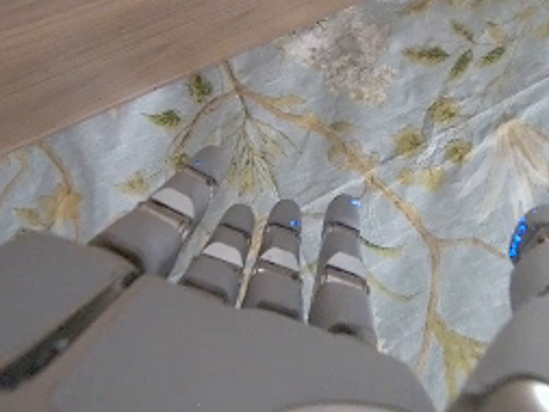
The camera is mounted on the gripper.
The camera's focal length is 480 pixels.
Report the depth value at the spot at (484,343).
Roughly 477 millimeters
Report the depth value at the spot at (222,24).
Roughly 449 millimeters
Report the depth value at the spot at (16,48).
Roughly 354 millimeters
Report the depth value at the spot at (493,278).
Roughly 478 millimeters
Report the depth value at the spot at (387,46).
Roughly 519 millimeters
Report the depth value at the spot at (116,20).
Roughly 372 millimeters
